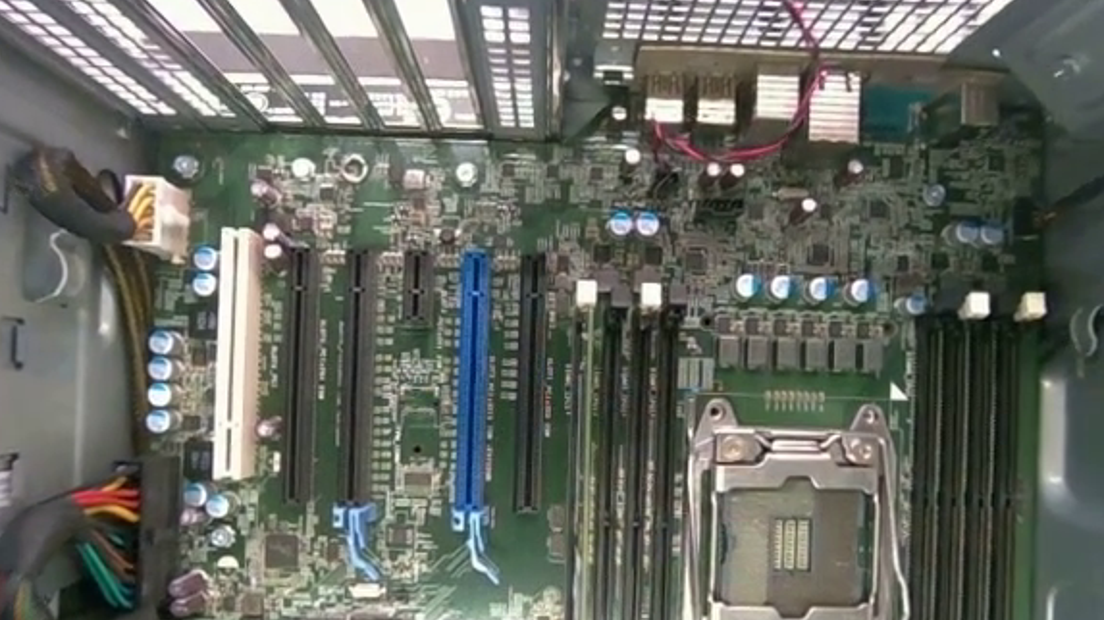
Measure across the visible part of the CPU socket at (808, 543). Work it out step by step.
True size ≈ 7.7 cm
Edges: (686, 539), (898, 546)
Size in pixels = √((898 - 686)² + (546 - 539)²) = 212 px
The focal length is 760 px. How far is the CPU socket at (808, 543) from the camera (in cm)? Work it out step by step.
Depth = focal length · true size / size in pixels = 760 · 7.7 / 212 = 27.6 cm
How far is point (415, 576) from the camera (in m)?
0.27
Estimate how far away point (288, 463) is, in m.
0.26
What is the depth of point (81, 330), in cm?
24.2
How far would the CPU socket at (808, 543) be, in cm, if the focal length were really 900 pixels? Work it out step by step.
Depth = focal length · true size / size in pixels = 900 · 7.7 / 212 = 32.7 cm
